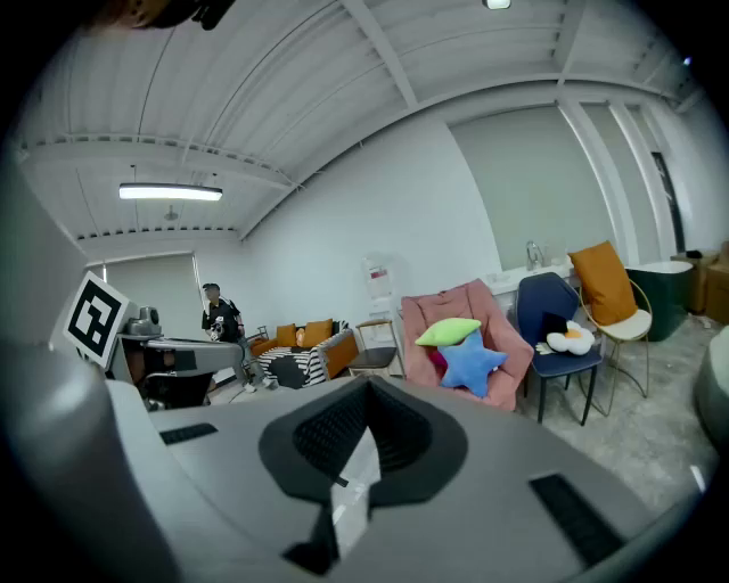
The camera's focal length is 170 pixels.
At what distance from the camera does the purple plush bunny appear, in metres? not visible
